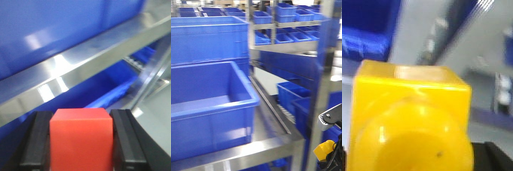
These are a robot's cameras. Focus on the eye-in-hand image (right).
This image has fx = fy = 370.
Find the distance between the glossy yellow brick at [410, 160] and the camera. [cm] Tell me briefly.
Looks like 8.5 cm.
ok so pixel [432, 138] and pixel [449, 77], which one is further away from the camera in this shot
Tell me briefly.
Pixel [449, 77] is further.
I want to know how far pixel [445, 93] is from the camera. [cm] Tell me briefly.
About 9.9 cm from the camera.
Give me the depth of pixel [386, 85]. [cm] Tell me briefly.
9.2 cm.
